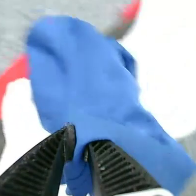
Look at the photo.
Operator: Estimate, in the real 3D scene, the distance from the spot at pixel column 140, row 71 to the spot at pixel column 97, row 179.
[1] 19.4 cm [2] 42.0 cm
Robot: 1
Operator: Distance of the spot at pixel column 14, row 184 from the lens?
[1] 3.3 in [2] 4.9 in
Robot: 1
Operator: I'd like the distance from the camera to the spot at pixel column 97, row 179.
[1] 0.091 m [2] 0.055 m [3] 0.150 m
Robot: 1
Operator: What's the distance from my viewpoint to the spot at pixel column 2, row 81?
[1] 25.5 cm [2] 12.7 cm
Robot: 1
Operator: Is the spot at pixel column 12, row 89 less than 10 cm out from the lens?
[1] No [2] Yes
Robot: 1
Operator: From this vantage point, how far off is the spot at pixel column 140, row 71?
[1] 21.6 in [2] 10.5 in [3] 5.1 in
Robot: 2
